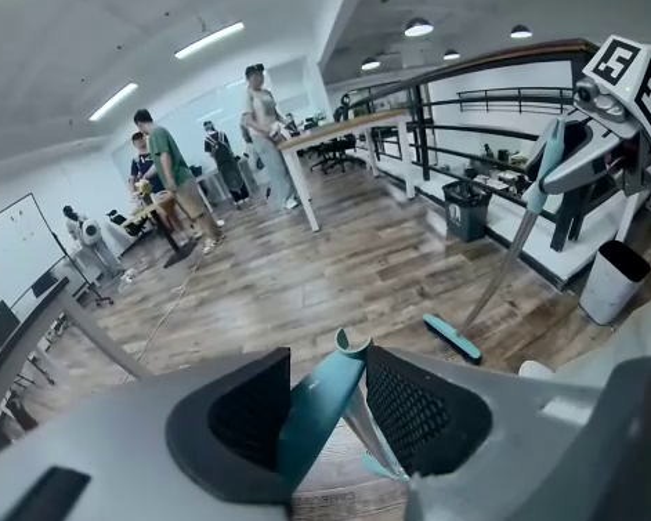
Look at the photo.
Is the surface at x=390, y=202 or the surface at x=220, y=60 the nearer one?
surface at x=390, y=202
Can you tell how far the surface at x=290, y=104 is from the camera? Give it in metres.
3.95
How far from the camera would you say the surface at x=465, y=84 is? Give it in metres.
4.95
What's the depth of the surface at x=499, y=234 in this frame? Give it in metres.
0.97
